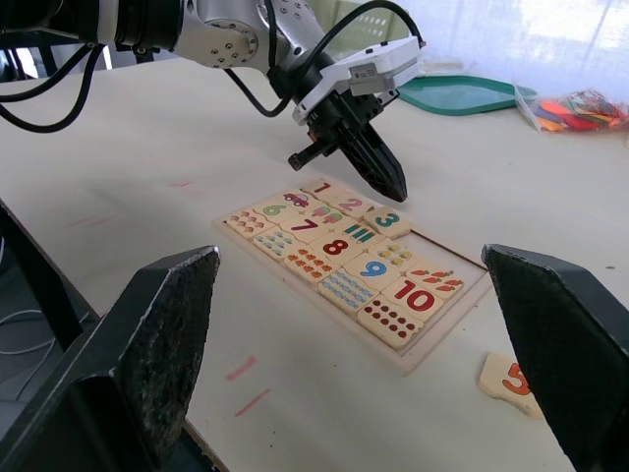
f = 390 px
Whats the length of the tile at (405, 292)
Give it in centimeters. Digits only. 3.5
